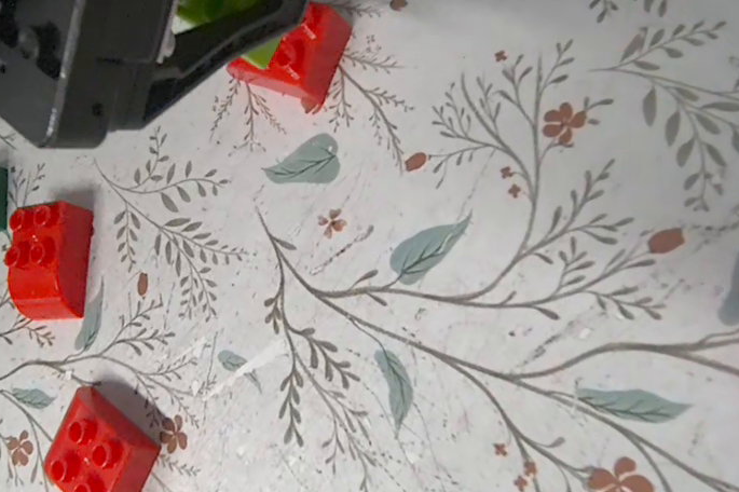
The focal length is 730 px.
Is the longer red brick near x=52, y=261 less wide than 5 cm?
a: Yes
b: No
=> a
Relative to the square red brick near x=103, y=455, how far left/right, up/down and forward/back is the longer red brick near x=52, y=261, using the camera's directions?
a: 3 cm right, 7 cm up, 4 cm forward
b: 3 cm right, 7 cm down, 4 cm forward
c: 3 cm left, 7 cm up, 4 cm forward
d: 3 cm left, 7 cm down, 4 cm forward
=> c
